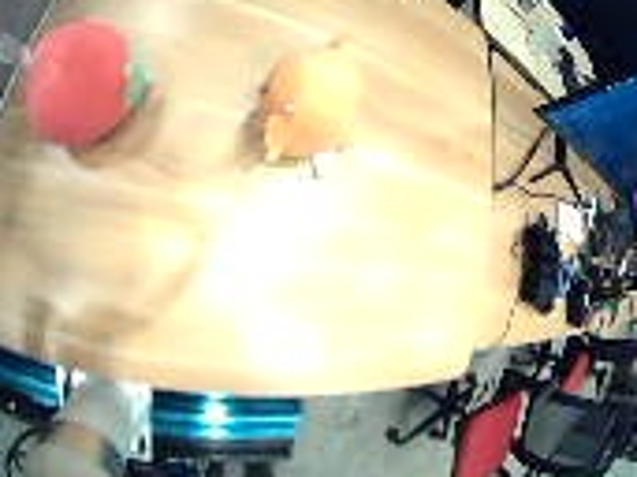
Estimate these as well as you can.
Operator: Which is nearer in depth, the light wooden table at x=258, y=262 or the orange toy at x=314, y=102?
Robot: The orange toy
Operator: distance from camera to the red round toy at x=83, y=80, in cm?
Robot: 16.8 centimetres
Operator: Please identify which of the spot at pixel x=501, y=340 and the spot at pixel x=76, y=162 is nearest the camera.
Robot: The spot at pixel x=76, y=162
Operator: Say the depth of the spot at pixel x=344, y=333. I need it in cm.
Robot: 36.0 centimetres
Operator: How far is the spot at pixel x=519, y=39 from where the picture was taken, in cm?
Robot: 63.0 centimetres
Operator: As seen in the photo, which lies farther from the camera: the spot at pixel x=415, y=106 or the spot at pixel x=322, y=344?
Robot: The spot at pixel x=415, y=106
Operator: Find the distance between the spot at pixel x=519, y=404 and the camera. I need it in cm.
Robot: 103.6 centimetres
